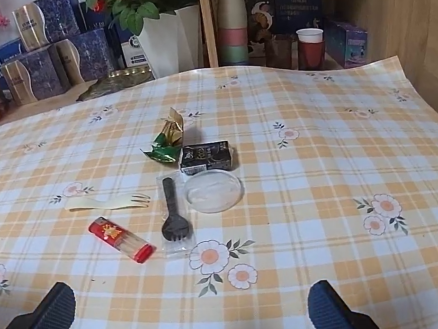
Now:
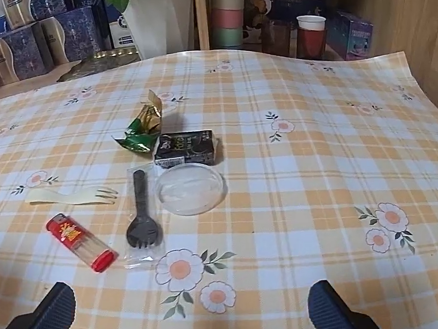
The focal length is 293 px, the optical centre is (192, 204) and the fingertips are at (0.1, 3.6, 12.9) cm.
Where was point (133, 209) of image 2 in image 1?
[166, 210]
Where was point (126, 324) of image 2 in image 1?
[167, 303]
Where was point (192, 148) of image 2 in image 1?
[212, 157]
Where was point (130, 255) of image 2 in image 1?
[166, 247]
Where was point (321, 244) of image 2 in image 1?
[325, 231]
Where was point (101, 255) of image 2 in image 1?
[141, 249]
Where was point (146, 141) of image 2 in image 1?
[171, 152]
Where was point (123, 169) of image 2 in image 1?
[152, 177]
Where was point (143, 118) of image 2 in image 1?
[167, 133]
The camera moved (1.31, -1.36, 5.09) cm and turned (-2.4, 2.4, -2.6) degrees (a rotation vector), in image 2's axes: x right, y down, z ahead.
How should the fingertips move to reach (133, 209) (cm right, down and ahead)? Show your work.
Match in image 1: (166, 210)
Lens distortion: small
With the camera's turn undone = (166, 210) rotated by (2.4, -2.4, 2.6) degrees = (154, 196)
Shift in x = 154 - 133 = 21 px
Pixels from centre = 154 - 192 = -38 px
Depth = (focal length * move right - pixels from centre * move ahead) / shift = (293 * 1.31 - (-38) * 5.09) / 21 = (383.83 - (-193.42)) / 21 = 577.25 / 21 = 27.5 cm
Right of the camera = (x - centre x) * depth / focal length = (133 - 192) * 27.5 / 293 = -5.5 cm
Down from the camera = (y - centre y) * depth / focal length = (209 - 204) * 27.5 / 293 = 0.5 cm
Offset = (right, down, depth) - fingertips = (-5.5, 0.5, 27.5) - (0.1, 3.6, 12.9) = (-5.6, -3.1, 14.6) cm
Between the fingers? no
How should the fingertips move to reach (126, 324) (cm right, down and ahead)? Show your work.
Match in image 1: (167, 303)
Lens distortion: too large to triangulate
Estimated depth ~ 20.4 cm
Right of the camera ~ -5.0 cm
Down from the camera ~ 9.1 cm
Offset = (right, down, depth) - fingertips = (-5.0, 9.1, 20.4) - (0.1, 3.6, 12.9) = (-5.1, 5.5, 7.5) cm
Between the fingers? no
